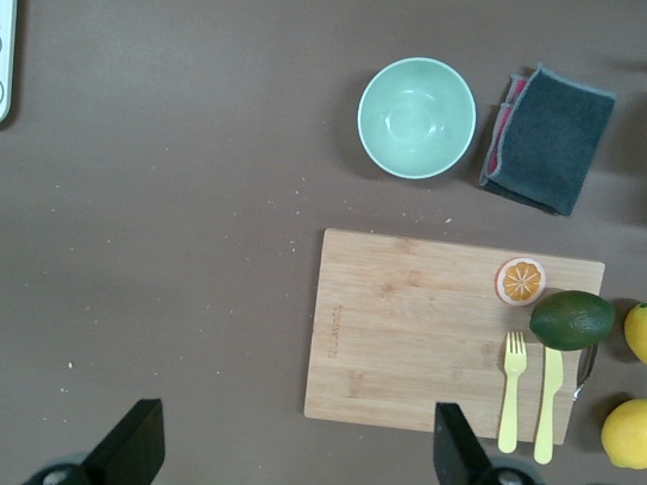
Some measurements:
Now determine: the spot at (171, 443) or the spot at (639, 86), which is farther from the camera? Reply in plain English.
It's the spot at (171, 443).
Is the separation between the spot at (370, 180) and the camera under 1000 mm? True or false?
true
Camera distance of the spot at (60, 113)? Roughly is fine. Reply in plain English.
529 mm.
